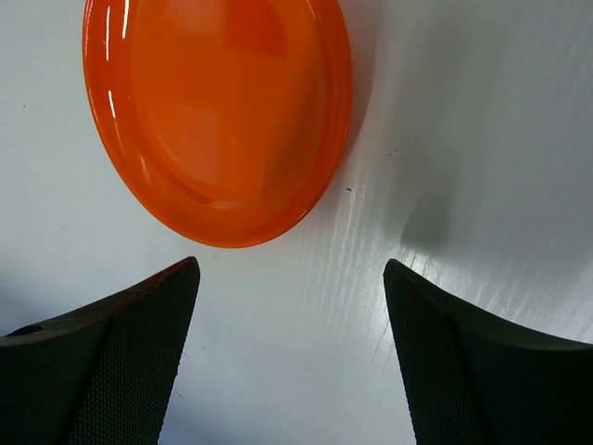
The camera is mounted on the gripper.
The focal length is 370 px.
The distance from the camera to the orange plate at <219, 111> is 17.2 centimeters.
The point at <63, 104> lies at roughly 23.6 centimeters from the camera.
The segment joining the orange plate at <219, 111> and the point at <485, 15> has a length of 11.5 centimeters.
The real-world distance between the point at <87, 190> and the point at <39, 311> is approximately 18.4 centimeters.
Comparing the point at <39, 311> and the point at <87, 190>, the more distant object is the point at <39, 311>.
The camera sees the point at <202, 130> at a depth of 18.0 centimeters.
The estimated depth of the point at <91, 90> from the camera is 19.4 centimeters.
